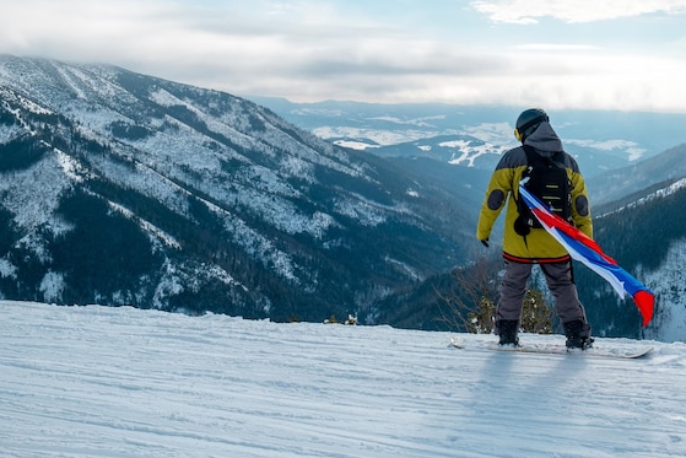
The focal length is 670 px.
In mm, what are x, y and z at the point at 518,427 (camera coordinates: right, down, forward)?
(1420, 1608, 5413)

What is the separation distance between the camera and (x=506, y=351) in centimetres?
800

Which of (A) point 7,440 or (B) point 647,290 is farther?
(B) point 647,290

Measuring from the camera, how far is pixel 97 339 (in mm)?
8812

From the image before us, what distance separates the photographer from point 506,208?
25.6 ft

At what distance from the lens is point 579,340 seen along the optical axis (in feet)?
25.7

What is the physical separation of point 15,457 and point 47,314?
597 cm

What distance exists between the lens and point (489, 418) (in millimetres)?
5679

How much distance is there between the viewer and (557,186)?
291 inches

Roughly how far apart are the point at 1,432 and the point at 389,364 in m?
3.88

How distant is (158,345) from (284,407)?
9.94 feet

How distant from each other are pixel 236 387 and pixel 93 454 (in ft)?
6.41

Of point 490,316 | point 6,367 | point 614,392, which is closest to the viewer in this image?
point 614,392

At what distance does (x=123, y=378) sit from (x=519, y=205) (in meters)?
4.63

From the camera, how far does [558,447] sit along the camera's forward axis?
496 cm

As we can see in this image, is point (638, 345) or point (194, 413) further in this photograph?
point (638, 345)

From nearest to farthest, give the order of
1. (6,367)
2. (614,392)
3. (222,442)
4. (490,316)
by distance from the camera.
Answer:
(222,442)
(614,392)
(6,367)
(490,316)

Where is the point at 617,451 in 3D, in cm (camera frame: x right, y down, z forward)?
(200, 162, 486)

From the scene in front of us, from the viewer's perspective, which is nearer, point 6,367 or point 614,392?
point 614,392

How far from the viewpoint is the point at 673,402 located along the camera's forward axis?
19.3 feet

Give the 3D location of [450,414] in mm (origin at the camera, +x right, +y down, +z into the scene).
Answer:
(939, 1609, 5828)

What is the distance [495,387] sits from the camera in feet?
21.4

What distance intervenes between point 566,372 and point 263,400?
315cm
